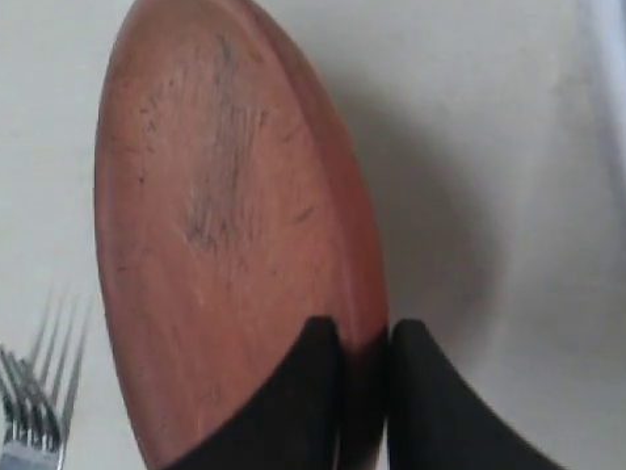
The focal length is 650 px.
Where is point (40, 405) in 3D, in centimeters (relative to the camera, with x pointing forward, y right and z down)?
(24.6, -9.9, 6.1)

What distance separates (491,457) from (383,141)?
0.136 m

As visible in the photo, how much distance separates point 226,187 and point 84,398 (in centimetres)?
11.8

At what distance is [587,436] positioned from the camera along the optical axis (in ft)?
0.603

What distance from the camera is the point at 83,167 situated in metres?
0.235

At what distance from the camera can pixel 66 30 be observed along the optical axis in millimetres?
235

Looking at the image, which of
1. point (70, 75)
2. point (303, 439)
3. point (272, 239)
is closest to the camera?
point (303, 439)

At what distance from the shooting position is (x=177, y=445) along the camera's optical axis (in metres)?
0.195

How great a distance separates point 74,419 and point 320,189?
17.1cm

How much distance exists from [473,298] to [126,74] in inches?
4.80

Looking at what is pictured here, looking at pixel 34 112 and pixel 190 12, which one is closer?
pixel 190 12

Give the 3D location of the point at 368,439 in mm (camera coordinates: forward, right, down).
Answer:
(109, 9, 34)

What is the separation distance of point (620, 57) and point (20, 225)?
210 mm

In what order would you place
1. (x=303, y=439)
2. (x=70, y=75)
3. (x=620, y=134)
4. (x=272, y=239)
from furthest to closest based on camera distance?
1. (x=70, y=75)
2. (x=620, y=134)
3. (x=272, y=239)
4. (x=303, y=439)

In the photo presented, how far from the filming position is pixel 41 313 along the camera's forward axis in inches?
9.61

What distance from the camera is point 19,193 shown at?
0.245 m

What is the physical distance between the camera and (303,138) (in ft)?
0.385

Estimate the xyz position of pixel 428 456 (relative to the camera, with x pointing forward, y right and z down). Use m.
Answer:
(0.076, 0.013, 0.026)

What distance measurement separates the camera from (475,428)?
0.080m

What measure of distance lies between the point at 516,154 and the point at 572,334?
0.177ft

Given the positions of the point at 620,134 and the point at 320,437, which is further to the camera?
the point at 620,134

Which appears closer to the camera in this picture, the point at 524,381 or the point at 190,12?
the point at 190,12

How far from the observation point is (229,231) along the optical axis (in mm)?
167
